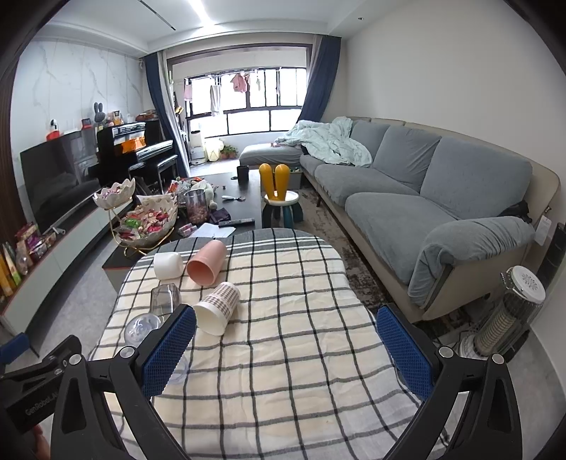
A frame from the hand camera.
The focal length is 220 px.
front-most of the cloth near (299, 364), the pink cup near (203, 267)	cloth
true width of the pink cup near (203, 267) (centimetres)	6.8
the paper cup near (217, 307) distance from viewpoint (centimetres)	35.3
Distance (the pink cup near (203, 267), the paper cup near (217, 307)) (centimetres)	14.7
